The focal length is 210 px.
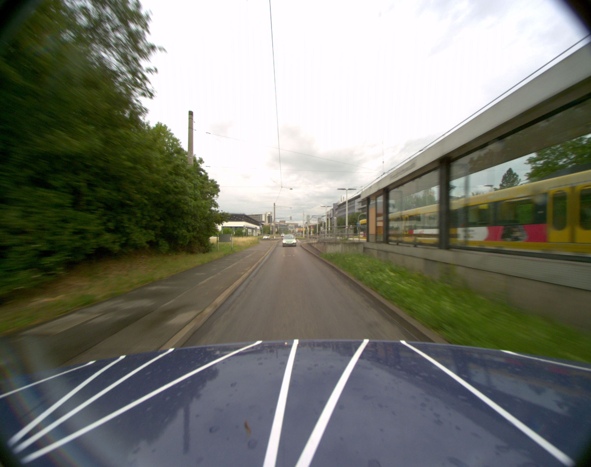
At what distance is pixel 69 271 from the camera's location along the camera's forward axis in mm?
5887

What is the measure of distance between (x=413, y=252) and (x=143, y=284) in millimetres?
8210

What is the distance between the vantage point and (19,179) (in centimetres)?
369

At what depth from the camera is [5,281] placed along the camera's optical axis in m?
3.73

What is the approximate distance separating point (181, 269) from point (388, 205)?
350 inches

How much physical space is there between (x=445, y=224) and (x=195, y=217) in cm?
1213

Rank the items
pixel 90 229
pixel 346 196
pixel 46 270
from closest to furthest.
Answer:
pixel 46 270, pixel 90 229, pixel 346 196

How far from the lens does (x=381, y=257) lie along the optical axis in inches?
346

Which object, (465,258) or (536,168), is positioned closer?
(465,258)

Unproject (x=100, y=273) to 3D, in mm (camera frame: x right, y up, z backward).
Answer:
(-6186, -1188, -6531)

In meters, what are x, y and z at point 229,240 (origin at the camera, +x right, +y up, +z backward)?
(-5.30, -0.37, -16.26)

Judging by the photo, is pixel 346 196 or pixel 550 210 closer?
pixel 550 210

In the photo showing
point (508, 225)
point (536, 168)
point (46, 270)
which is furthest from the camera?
point (536, 168)

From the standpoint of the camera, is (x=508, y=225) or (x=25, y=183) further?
(x=508, y=225)

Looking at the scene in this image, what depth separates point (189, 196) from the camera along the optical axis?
1010cm

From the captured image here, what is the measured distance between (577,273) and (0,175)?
8.58 m

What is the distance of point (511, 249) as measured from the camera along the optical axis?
914 cm

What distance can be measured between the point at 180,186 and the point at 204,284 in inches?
164

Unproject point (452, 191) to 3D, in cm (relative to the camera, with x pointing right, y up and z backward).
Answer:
(376, 107, -501)

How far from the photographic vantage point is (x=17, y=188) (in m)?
3.54

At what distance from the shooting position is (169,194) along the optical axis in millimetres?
7720

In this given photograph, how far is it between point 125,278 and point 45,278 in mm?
2121

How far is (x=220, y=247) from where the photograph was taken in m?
19.6
